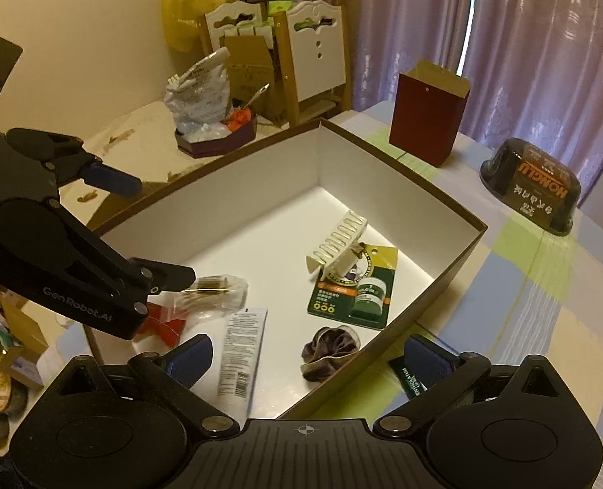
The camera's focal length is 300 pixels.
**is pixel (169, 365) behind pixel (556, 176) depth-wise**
no

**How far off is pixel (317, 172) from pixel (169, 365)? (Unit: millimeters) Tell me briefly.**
Just about 382 millimeters.

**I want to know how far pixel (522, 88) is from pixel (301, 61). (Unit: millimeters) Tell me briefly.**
Estimated: 988 millimeters.

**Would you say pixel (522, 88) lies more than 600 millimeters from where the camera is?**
yes

